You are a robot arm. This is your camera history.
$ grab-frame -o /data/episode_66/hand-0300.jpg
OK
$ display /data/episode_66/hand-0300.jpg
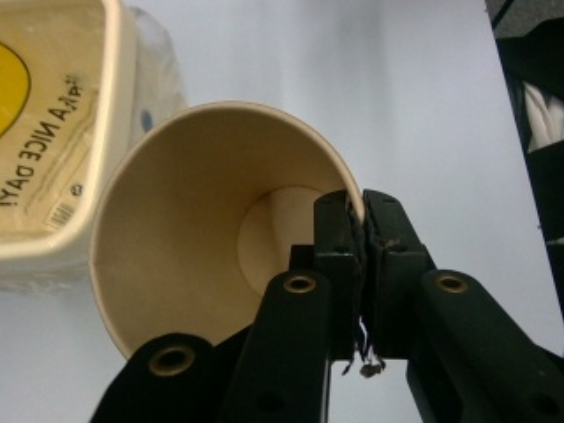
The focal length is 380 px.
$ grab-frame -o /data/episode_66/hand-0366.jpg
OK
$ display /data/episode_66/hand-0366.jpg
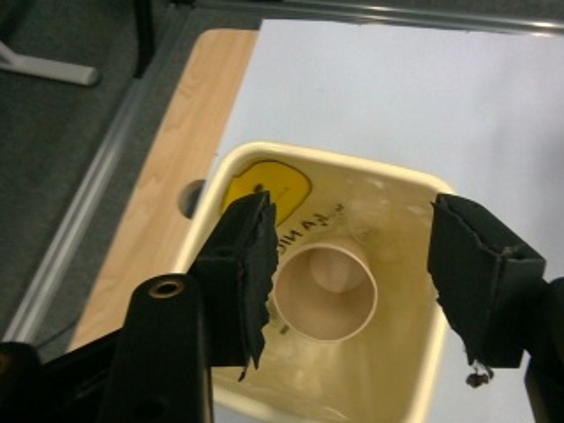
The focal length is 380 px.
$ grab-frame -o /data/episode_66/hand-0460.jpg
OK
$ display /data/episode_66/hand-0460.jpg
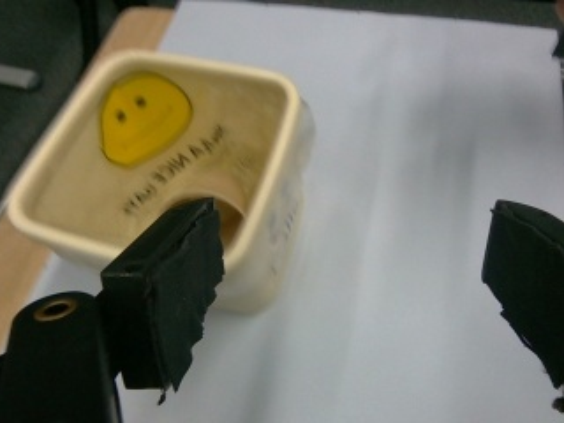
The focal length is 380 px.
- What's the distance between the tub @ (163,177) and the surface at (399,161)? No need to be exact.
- Around 24 centimeters
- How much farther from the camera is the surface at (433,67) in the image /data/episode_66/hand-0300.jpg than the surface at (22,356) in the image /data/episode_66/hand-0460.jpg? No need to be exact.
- 27 centimeters
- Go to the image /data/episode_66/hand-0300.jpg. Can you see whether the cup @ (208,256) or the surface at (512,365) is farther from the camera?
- The cup @ (208,256)
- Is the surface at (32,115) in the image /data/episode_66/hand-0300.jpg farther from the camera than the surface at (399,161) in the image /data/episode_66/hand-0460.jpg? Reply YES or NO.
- NO
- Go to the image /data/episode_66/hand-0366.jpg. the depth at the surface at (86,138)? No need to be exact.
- Around 137 centimeters
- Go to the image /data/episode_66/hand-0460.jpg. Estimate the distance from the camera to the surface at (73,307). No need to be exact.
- Around 7 centimeters
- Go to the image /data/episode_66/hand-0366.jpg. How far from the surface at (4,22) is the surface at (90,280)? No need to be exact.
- Around 129 centimeters
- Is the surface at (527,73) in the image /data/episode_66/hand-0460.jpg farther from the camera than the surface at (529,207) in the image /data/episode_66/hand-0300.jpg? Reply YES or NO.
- YES
